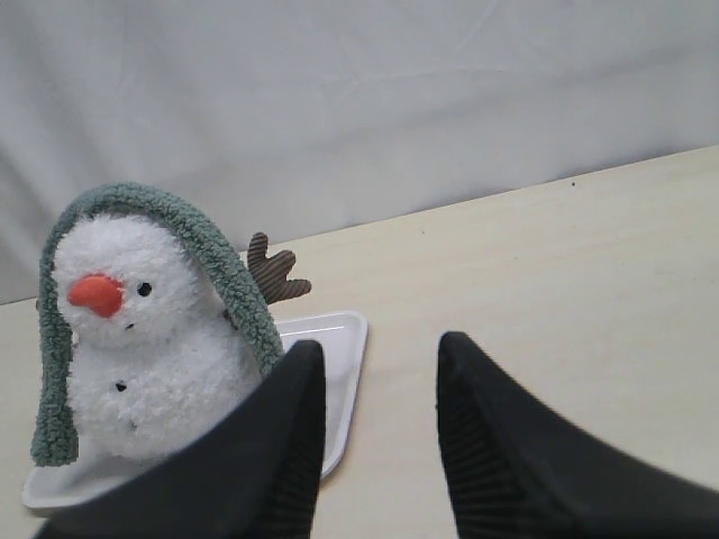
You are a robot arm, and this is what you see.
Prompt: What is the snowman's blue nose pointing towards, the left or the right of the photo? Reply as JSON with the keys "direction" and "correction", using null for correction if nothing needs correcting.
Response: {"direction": "left", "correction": "The snowman's nose is orange-red, not blue."}

Prompt: nearer the camera? the snowman seen at (x=147, y=338) or the point at (x=454, y=228)
Tell me briefly.
Response: Looks like the snowman seen at (x=147, y=338).

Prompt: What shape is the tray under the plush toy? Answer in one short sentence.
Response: The tray looks rectangular with rounded corners.

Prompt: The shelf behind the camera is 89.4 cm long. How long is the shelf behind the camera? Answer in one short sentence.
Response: The shelf behind the camera is 89.4 cm long.

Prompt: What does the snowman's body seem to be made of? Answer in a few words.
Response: Soft, fluffy plush fabric

